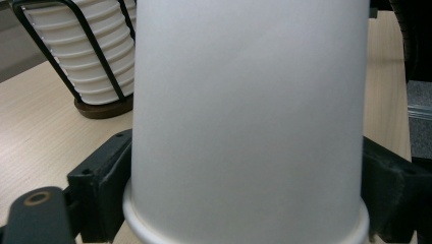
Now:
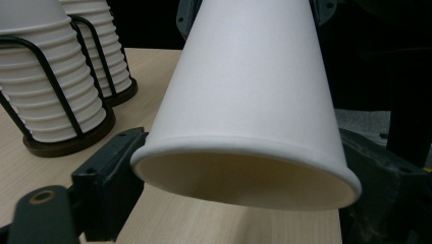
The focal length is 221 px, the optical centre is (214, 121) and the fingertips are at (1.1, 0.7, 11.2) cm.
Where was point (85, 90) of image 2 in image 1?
[125, 52]
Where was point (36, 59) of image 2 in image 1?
[75, 18]
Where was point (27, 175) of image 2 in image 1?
[76, 135]
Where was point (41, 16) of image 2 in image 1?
out of view
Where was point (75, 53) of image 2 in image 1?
[114, 12]
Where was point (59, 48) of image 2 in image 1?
[97, 5]
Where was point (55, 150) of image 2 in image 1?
[100, 112]
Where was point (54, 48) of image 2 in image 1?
[93, 5]
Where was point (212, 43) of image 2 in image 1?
out of view
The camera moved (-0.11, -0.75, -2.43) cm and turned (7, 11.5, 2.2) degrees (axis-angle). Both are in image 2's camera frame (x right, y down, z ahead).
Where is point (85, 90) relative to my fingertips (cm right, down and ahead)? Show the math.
In image 1: (125, 52)
Lens distortion: small
With the camera's turn undone = (125, 52) rotated by (-7, -11.5, -2.2) degrees = (70, 79)
Parallax in x = 70 - 85 = -15 px
Pixels from centre = 70 - 214 = -144 px
Depth = (focal length * move right - pixels from centre * move ahead) / parallax = (221 * (-0.11) - (-144) * (-2.43)) / (-15) = (-24.31 - 349.92) / (-15) = -374.23 / (-15) = 24.9 cm
Right of the camera ~ -14.7 cm
Down from the camera ~ -3.5 cm
From the fingertips = (right, down, depth) - fingertips = (-14.7, -3.5, 24.9) - (1.1, 0.7, 11.2) = (-15.8, -4.2, 13.7) cm
Between the fingers? no
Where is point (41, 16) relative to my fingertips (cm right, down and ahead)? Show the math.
In image 1: out of view, so can't triangulate
Depth ~ 20.1 cm
Right of the camera ~ -15.9 cm
Down from the camera ~ -9.6 cm
From the fingertips = (right, down, depth) - fingertips = (-15.9, -9.6, 20.1) - (1.1, 0.7, 11.2) = (-17.0, -10.3, 8.9) cm
Between the fingers? no
